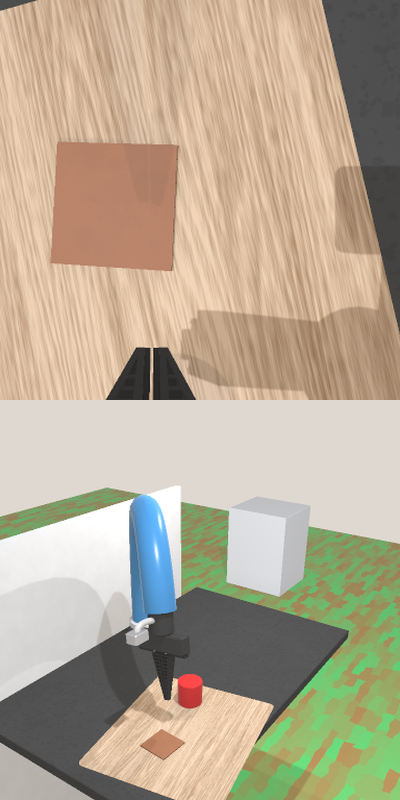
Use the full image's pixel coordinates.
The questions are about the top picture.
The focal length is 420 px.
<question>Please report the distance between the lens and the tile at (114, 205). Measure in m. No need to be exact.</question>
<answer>Roughly 0.24 meters</answer>
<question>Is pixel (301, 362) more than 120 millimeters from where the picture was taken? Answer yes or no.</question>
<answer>Yes</answer>
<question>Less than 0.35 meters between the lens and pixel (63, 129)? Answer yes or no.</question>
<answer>Yes</answer>
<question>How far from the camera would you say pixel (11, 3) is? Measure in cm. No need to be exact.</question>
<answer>Roughly 25 centimeters</answer>
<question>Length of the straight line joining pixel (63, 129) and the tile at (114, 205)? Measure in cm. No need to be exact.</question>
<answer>Roughly 6 centimeters</answer>
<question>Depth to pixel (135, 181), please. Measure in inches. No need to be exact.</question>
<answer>Roughly 9 inches</answer>
